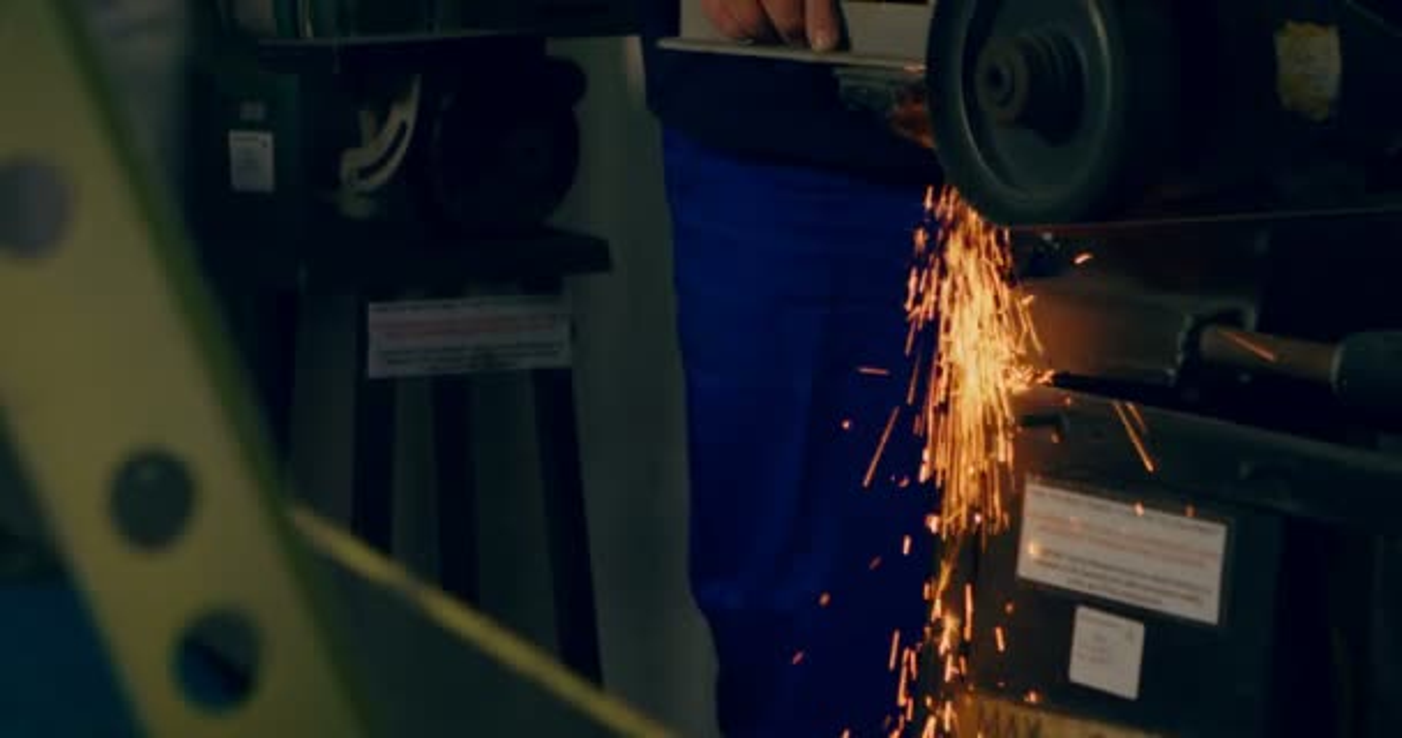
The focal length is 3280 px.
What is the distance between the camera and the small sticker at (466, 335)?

About 14.8 feet.

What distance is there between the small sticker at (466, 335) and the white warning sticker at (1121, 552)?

Roughly 5.6 feet.

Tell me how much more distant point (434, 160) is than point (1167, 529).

About 4.3 feet further away.

